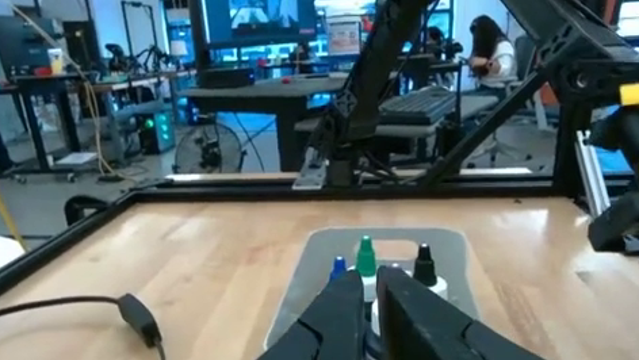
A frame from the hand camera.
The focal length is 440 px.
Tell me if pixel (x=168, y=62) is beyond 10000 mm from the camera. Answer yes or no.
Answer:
No.
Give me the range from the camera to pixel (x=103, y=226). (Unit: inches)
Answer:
Along the camera's viewing axis, pixel (x=103, y=226) is 27 in out.
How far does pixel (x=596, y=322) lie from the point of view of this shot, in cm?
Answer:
Along the camera's viewing axis, pixel (x=596, y=322) is 38 cm out.
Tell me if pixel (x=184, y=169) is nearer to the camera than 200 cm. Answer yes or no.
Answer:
No.
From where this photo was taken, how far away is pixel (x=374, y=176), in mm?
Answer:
The estimated depth of pixel (x=374, y=176) from the camera is 767 mm.
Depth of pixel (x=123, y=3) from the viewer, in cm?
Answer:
The camera is separated from pixel (x=123, y=3) by 492 cm.
